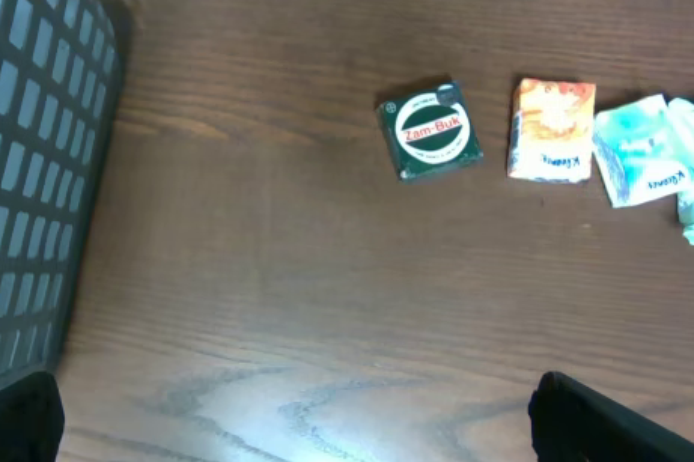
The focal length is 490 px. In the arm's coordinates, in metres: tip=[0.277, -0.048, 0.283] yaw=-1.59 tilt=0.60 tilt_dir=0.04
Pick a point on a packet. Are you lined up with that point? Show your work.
Packet: at (643, 158)
Where the gripper would land if it went straight down: (306, 326)
Error right in the picture ≈ 0.245 m
Error up in the picture ≈ 0.123 m
Picture right, in the arm's axes = (cos(yaw), sin(yaw)) = (cos(-1.59), sin(-1.59)) = (-0.019, -1.000)
Picture up, in the arm's axes = (-sin(yaw), cos(yaw)) = (1.000, -0.019)
Move = error right × picture right + error up × picture up = 0.245 × (-0.019, -1.000) + 0.123 × (1.000, -0.019) = (0.118, -0.247) m
New position = tip + move = (0.277, -0.048) + (0.118, -0.247) = (0.395, -0.295) m
Length of the move = √(0.118² + (-0.247)²) = 0.274 m
Lined up (within 0.02 m)? 0.274 ≥ 0.02, so no
